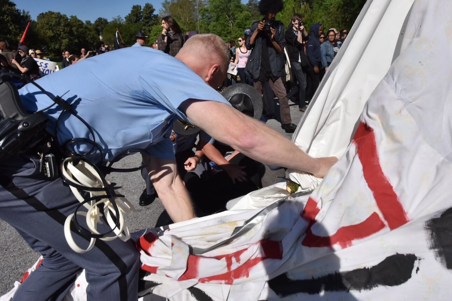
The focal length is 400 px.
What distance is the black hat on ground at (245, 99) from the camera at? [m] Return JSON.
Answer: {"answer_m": 3.16}
